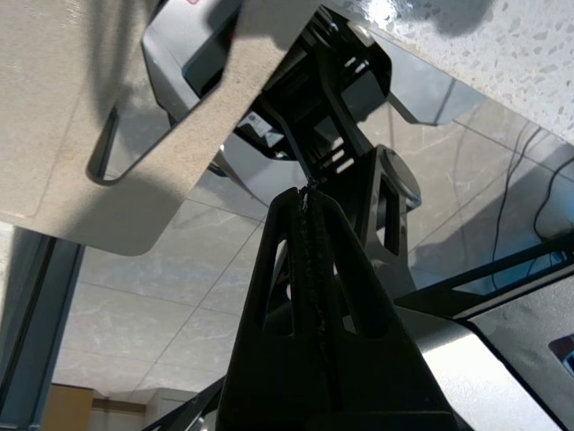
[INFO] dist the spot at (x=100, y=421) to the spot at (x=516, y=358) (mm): 2858
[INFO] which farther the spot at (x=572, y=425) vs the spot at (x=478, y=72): spot at (x=572, y=425)
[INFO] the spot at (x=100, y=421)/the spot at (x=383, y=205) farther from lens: spot at (x=100, y=421)
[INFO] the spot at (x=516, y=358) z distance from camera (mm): 295
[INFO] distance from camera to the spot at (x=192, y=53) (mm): 812
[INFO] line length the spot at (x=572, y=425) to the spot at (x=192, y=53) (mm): 770
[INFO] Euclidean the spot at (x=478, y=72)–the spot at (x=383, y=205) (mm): 497
